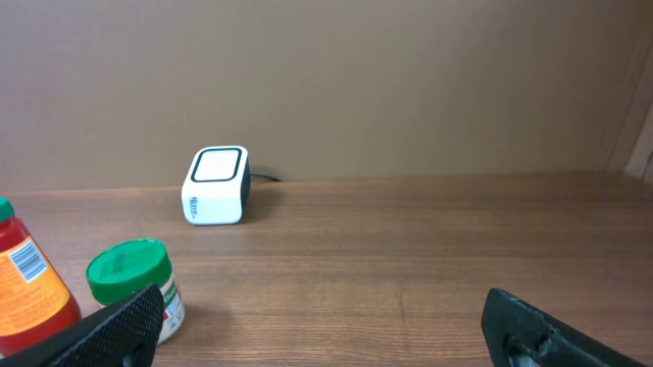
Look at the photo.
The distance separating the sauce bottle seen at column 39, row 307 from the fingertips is 31 cm.
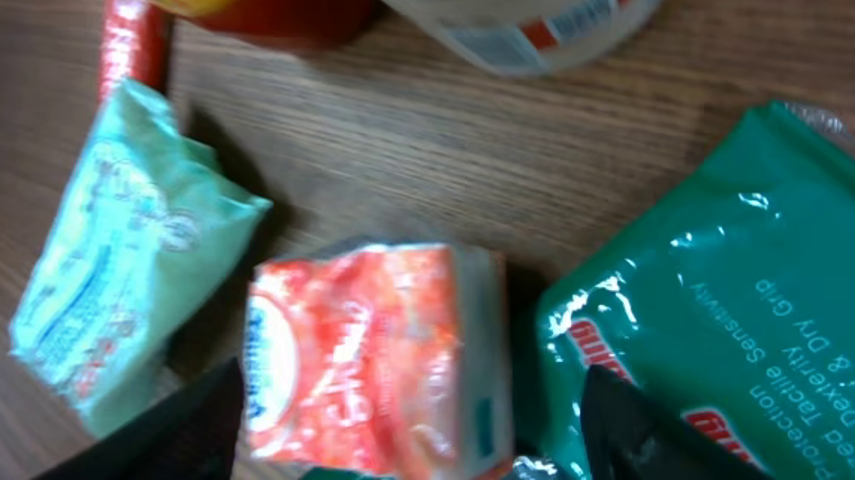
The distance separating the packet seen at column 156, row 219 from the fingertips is 11 cm.
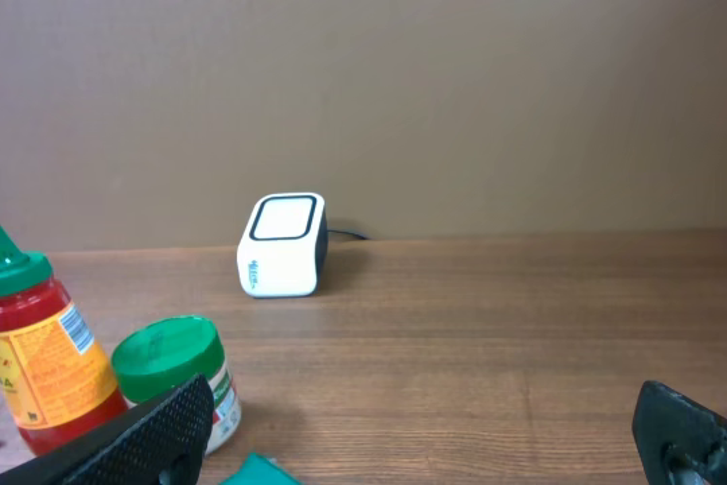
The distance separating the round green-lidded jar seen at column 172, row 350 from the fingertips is 26 cm.
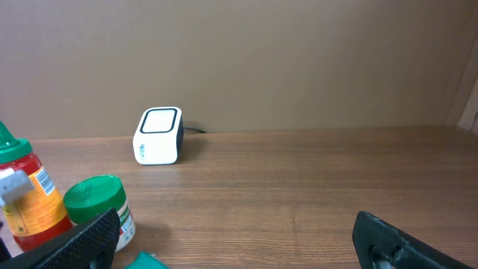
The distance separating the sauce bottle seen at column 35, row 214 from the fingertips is 30 cm.
